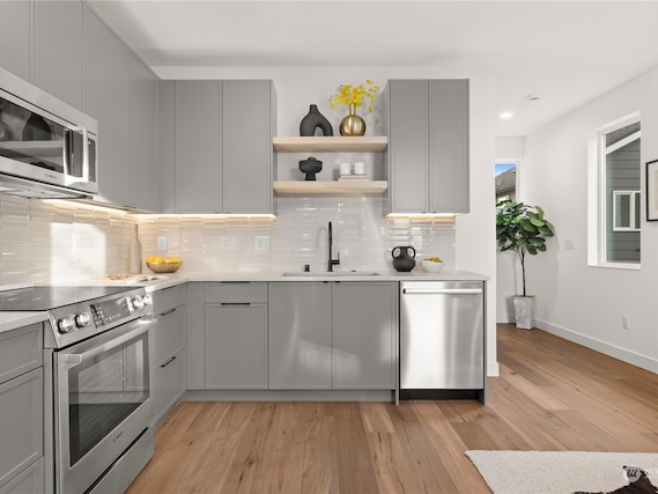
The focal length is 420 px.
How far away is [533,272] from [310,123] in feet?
13.2

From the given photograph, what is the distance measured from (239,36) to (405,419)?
119 inches

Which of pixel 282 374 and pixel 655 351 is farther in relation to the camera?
pixel 655 351

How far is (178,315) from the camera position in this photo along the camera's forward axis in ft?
9.84

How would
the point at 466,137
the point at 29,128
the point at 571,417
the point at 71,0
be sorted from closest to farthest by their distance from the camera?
the point at 29,128
the point at 71,0
the point at 571,417
the point at 466,137

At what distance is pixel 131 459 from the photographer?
2.06 m

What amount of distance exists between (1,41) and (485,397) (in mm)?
3427

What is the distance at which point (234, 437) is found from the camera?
2.56 m

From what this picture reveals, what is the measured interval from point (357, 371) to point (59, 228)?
2209 mm

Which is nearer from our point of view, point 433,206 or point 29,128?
point 29,128

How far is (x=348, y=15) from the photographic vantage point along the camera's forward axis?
9.53ft

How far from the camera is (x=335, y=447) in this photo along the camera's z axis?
2422mm

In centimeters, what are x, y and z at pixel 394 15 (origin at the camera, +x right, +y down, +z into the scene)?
(46, -161, 291)

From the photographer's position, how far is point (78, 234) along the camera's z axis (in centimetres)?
287

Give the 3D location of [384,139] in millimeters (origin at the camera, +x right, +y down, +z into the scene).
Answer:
(447, -864, 3365)

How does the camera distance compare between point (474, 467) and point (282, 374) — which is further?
point (282, 374)

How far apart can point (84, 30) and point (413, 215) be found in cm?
259

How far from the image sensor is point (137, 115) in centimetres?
303

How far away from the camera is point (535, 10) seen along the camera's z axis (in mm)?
2827

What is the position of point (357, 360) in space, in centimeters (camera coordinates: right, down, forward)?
(21, 83, 309)

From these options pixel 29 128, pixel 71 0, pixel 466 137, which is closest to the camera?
pixel 29 128

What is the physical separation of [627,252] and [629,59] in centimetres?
189

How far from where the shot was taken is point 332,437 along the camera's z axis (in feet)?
8.33
